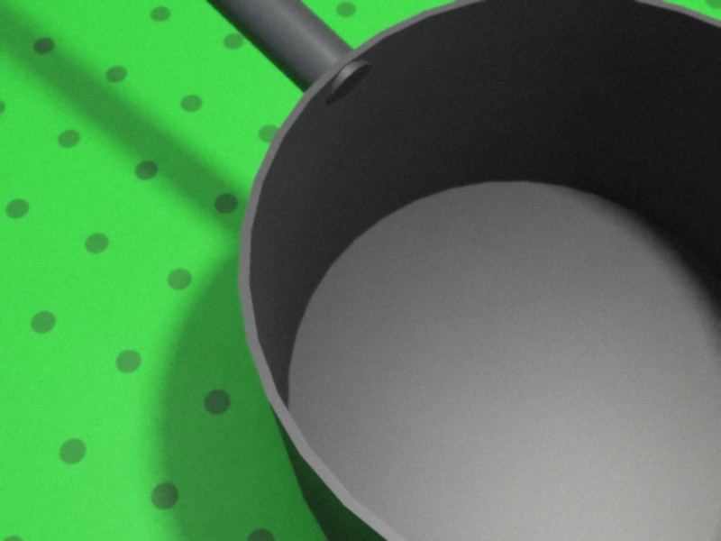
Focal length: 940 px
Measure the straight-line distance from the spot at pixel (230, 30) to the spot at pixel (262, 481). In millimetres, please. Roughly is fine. 221
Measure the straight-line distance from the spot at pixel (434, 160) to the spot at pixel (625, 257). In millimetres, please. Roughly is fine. 90
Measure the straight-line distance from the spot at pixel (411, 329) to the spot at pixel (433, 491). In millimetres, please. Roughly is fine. 66
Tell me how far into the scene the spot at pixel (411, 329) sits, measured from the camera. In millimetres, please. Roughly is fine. 376
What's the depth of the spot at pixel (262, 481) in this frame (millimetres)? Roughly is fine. 353
